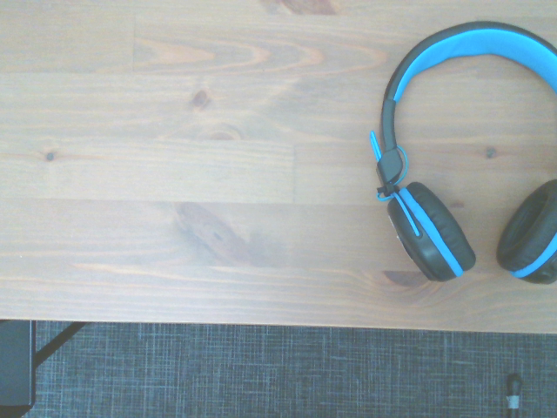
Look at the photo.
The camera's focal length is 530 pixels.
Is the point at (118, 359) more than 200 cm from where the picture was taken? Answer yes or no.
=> No.
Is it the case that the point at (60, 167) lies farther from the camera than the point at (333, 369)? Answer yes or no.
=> No.
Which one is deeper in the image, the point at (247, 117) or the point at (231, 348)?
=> The point at (231, 348).
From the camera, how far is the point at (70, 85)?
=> Roughly 46.9 cm.
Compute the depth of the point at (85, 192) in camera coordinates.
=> Roughly 46.3 cm.
